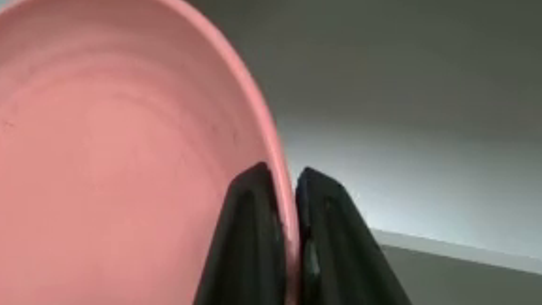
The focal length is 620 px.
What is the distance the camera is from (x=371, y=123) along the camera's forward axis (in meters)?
0.416

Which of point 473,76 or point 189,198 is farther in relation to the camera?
point 473,76

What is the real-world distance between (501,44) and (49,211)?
36.8cm

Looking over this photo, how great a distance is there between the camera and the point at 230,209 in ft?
0.355

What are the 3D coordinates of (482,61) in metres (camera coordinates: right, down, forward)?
(0.145, -0.062, 0.439)

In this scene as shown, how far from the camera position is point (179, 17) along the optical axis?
0.450 ft

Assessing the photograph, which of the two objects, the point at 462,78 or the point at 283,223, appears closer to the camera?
the point at 283,223

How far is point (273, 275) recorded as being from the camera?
3.75 inches

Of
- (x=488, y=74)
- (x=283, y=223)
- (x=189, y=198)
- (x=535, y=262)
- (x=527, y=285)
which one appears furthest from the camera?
(x=527, y=285)

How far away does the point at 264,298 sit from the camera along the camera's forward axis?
0.295ft

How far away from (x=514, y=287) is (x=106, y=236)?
538 millimetres

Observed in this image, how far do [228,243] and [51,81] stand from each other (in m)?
0.093

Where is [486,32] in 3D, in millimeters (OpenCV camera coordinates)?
(152, -84, 454)

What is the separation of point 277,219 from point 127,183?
0.191 feet

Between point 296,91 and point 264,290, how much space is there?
0.359 m

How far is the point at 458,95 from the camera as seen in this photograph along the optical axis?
1.385 feet

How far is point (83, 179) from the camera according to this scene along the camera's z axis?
0.531 ft

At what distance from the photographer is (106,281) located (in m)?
0.153

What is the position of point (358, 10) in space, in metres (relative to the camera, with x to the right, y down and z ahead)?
(0.065, -0.108, 0.486)

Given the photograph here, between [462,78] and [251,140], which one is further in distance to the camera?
[462,78]

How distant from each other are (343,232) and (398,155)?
30.1 cm

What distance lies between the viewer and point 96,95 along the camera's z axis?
0.535 feet

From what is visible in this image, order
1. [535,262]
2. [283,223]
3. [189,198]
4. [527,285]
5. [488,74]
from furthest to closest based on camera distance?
[527,285]
[488,74]
[535,262]
[189,198]
[283,223]
